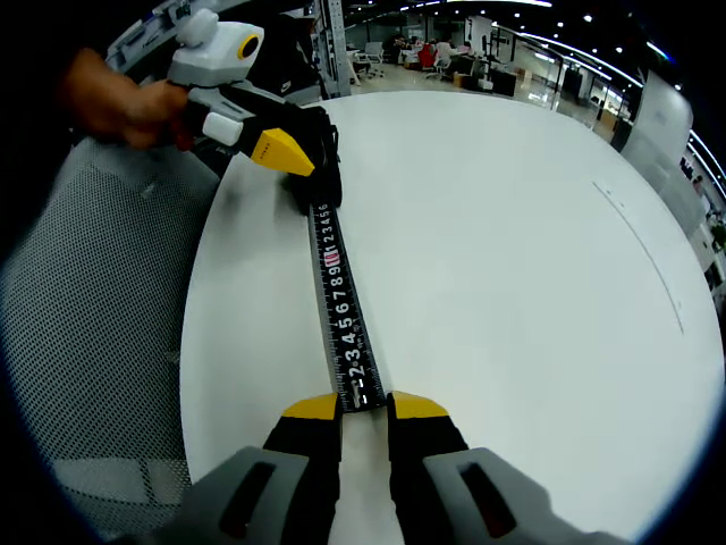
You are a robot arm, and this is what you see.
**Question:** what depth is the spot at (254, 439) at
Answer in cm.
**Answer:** approximately 11.4 cm

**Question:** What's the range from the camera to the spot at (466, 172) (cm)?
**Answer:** approximately 23.9 cm

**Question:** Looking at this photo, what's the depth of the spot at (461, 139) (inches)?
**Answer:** approximately 11.4 in

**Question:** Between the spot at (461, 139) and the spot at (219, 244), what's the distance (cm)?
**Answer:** approximately 34.4 cm

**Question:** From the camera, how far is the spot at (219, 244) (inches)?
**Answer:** approximately 8.1 in

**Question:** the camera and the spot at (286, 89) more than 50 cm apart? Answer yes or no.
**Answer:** yes

